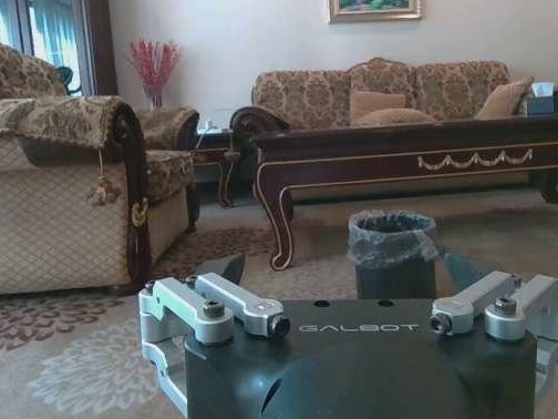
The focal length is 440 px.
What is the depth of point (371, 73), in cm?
352.9
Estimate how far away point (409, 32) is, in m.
3.79
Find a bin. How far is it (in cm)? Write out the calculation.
Location: (392, 254)
Edges: (348, 254), (438, 254)
Apparent size = 438 − 348 = 90 px
Physical size ≈ 23.7 cm
Depth = focal length × physical size ÷ apparent size = 440 × 23.7 ÷ 90 = 115.9 cm
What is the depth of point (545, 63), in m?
3.88
